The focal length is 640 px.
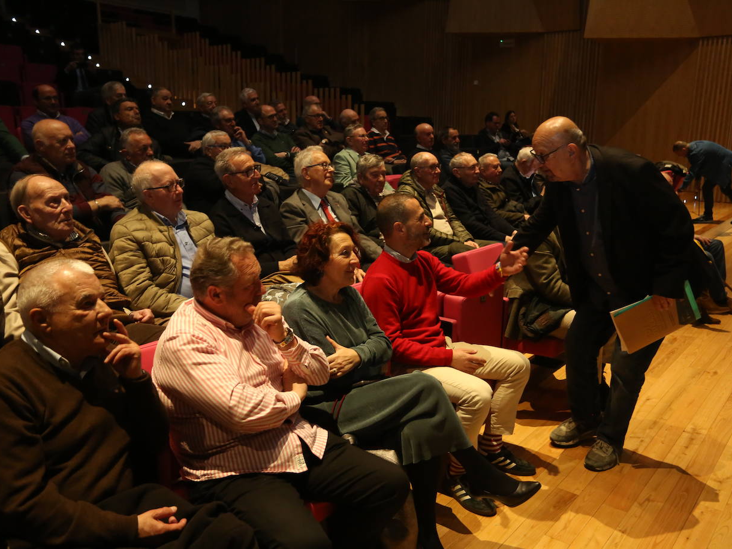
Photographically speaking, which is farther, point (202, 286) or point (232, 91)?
point (232, 91)

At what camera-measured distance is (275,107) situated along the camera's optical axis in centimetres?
604

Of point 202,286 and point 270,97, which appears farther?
point 270,97

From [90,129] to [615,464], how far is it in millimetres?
4304

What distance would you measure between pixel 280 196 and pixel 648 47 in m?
7.75

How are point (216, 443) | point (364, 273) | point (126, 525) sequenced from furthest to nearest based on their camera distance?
point (364, 273)
point (216, 443)
point (126, 525)

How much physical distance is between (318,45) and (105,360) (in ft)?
36.4

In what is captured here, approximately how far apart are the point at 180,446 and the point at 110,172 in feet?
7.69

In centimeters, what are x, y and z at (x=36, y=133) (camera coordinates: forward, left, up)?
(318, 162, 69)

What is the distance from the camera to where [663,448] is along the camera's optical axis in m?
2.68

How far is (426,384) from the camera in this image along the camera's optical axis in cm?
195

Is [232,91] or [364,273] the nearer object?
[364,273]

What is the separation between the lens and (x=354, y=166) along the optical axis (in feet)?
16.2

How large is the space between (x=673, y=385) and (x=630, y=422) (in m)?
0.55

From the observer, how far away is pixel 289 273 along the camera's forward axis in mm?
3058

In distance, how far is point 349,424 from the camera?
1.96 meters

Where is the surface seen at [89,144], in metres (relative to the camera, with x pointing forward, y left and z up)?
(4.41, 1.89, 0.89)

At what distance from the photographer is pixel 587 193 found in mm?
2354

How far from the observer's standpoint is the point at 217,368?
1.60m

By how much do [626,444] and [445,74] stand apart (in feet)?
31.2

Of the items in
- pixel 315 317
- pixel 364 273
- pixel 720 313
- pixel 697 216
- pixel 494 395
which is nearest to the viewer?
pixel 315 317

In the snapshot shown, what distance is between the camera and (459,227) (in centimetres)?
441

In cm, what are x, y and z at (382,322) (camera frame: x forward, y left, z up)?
(227, -6, -17)
